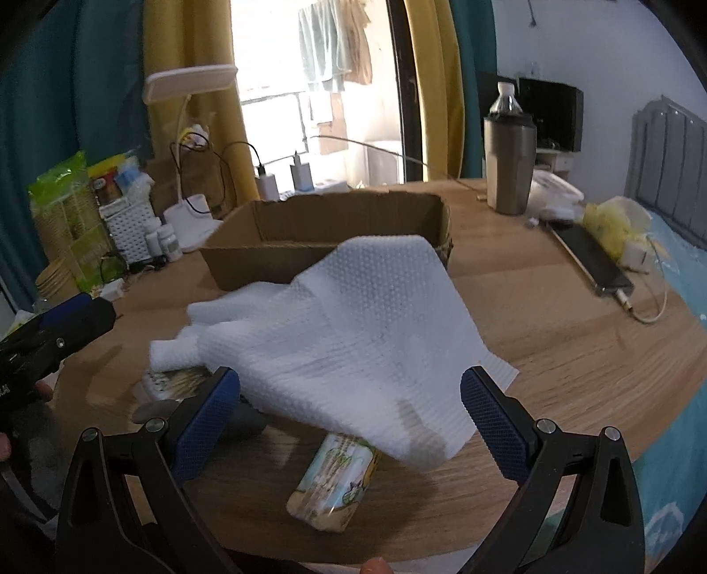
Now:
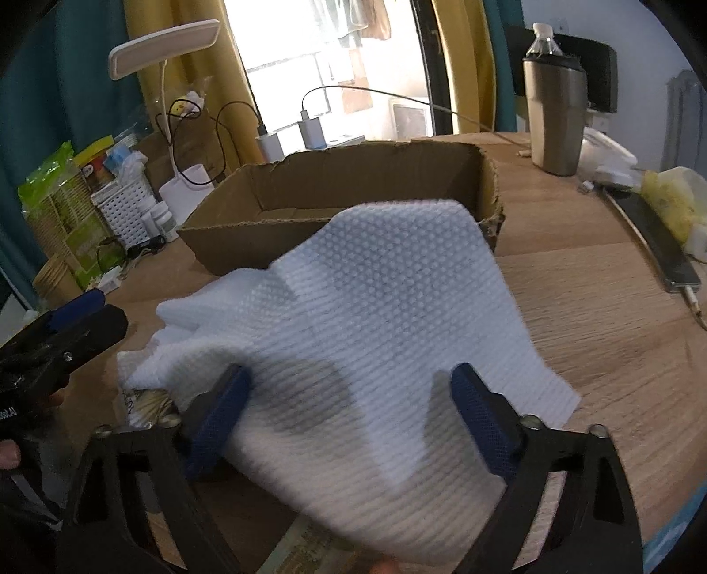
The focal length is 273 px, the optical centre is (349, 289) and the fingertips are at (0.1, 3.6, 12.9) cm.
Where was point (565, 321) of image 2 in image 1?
[505, 318]
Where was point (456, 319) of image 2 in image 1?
[423, 312]
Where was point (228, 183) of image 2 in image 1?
[238, 213]
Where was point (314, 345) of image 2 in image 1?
[326, 326]
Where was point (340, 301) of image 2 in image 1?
[343, 300]
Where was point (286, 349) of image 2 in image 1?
[307, 328]
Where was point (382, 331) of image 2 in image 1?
[373, 319]
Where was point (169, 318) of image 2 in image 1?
[200, 315]
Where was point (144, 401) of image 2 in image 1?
[178, 380]
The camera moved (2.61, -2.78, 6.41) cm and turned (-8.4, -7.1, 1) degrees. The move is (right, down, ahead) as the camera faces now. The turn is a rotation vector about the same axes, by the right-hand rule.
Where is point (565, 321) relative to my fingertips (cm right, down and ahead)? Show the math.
Same point in image 1: (505, 318)
Lens distortion: large, but it has little effect on this depth
Without the rotation = (505, 318) rotated by (8.4, 7.1, -1) degrees = (553, 275)
Disparity in y = 275 - 321 = -46 px
Pixels from centre = 275 - 289 = -14 px
Depth = (focal length * move down - pixels from centre * move ahead) / disparity = (273 * (-2.78) - (-14) * 6.41) / (-46) = (-758.94 - (-89.74)) / (-46) = -669.2 / (-46) = 14.5 cm
Right of the camera ~ 15.1 cm
Down from the camera ~ 2.2 cm
From the fingertips = (right, down, depth) - fingertips = (15.1, 2.2, 14.5) - (0.1, 3.6, 12.9) = (15.0, -1.4, 1.6) cm
Between the fingers? no
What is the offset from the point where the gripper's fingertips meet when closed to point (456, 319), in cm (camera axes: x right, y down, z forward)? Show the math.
Same point in image 1: (423, 312)
Lens distortion: small
Without the rotation = (423, 312) rotated by (8.4, 7.1, -1) degrees = (461, 270)
Disparity in y = 270 - 319 = -49 px
Pixels from centre = 270 - 289 = -19 px
Depth = (focal length * move down - pixels from centre * move ahead) / disparity = (273 * (-2.78) - (-19) * 6.41) / (-49) = (-758.94 - (-121.79)) / (-49) = -637.15 / (-49) = 13.0 cm
Right of the camera ~ 5.4 cm
Down from the camera ~ 1.5 cm
From the fingertips = (right, down, depth) - fingertips = (5.4, 1.5, 13.0) - (0.1, 3.6, 12.9) = (5.3, -2.1, 0.1) cm
Between the fingers? no
